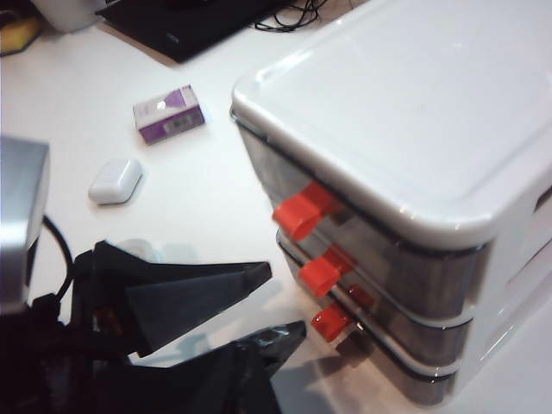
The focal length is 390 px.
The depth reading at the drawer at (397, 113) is 147 millimeters.
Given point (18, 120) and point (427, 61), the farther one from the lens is point (18, 120).
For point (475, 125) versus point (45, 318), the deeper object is point (45, 318).
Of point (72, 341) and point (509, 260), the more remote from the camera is point (72, 341).
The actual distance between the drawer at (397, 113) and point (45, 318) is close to 168 millimeters.
